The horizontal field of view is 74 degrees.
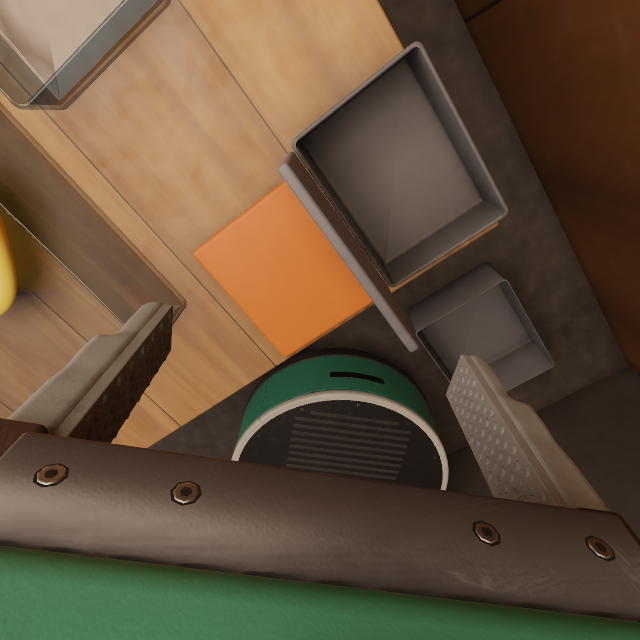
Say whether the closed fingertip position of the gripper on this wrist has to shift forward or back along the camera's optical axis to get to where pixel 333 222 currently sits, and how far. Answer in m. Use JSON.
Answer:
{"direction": "forward", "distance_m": 0.054}

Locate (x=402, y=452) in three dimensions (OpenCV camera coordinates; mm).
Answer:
(207, 333, 1056)

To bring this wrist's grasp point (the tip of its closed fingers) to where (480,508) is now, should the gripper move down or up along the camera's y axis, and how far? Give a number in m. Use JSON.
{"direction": "down", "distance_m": 0.022}

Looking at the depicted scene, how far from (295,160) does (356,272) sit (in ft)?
0.267

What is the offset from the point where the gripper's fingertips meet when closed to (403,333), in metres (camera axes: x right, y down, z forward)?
(0.046, -0.005, 0.063)

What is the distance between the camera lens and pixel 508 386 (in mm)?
1137

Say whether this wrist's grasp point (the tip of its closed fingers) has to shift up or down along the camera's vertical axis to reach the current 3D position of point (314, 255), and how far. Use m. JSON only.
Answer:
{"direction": "up", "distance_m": 0.067}

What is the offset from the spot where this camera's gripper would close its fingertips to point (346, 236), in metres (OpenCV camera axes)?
(0.017, -0.060, 0.077)

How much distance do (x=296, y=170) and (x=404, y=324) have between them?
0.099 metres

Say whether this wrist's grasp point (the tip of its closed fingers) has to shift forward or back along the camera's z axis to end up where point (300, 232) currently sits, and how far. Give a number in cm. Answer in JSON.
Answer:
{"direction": "forward", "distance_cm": 18.4}

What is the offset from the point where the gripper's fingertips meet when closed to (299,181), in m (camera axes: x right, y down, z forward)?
(-0.008, -0.076, 0.029)

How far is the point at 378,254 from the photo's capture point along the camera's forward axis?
361 millimetres

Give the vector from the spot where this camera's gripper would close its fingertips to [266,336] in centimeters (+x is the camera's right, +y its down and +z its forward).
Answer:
(-4.9, 0.3, 22.8)

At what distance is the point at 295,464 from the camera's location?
107.7cm

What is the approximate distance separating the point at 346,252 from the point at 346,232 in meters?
0.059

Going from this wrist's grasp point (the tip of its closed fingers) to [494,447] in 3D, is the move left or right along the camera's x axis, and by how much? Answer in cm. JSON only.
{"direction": "right", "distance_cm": 5.5}

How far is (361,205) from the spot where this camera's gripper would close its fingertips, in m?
0.211

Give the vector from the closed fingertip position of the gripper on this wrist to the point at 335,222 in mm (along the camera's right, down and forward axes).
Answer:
(10, -66, 66)

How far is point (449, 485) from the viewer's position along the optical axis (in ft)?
4.337

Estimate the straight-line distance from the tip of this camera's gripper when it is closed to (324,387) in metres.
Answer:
0.861
